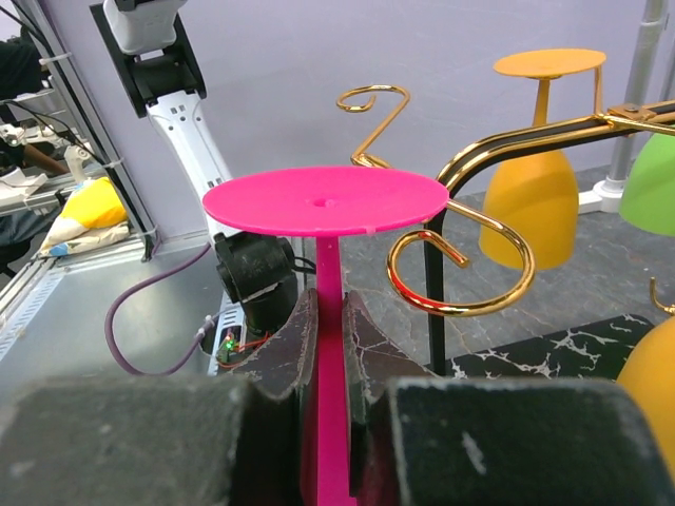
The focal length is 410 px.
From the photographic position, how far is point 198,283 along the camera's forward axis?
2.228 ft

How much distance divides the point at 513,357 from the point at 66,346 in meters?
0.609

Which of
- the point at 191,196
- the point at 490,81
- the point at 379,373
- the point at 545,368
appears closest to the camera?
the point at 379,373

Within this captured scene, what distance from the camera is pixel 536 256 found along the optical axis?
1.173ft

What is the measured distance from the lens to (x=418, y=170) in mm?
801

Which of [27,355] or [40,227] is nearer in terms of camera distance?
[27,355]

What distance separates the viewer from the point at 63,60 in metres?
0.604

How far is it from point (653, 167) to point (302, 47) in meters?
0.521

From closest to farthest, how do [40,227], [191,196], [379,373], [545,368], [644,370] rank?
1. [379,373]
2. [644,370]
3. [545,368]
4. [191,196]
5. [40,227]

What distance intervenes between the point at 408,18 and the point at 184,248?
0.561 meters

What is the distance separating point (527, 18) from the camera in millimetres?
670

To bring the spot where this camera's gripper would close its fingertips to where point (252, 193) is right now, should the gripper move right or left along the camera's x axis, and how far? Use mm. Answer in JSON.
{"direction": "left", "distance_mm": 25}

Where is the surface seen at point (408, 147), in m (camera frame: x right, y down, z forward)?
(0.134, -0.202, 0.773)

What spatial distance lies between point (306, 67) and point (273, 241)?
361mm

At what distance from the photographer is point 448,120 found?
0.752 m

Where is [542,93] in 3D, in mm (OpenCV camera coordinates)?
(157, -123, 312)

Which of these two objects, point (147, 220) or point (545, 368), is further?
point (147, 220)

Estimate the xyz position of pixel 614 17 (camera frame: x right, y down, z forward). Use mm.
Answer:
(463, -396, 682)

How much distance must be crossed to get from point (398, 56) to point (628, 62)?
417mm

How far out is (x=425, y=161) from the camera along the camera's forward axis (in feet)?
2.599

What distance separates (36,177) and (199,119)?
0.955 meters

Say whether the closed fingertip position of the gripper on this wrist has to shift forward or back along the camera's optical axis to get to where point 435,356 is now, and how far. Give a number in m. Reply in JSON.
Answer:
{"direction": "forward", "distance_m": 0.185}

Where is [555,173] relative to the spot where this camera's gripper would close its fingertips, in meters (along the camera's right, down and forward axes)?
(0.177, -0.082, 0.179)

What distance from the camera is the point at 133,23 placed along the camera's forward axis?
37.0cm

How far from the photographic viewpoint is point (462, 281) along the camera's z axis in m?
0.563

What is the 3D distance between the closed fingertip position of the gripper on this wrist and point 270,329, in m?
0.398

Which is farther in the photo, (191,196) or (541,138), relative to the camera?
(191,196)
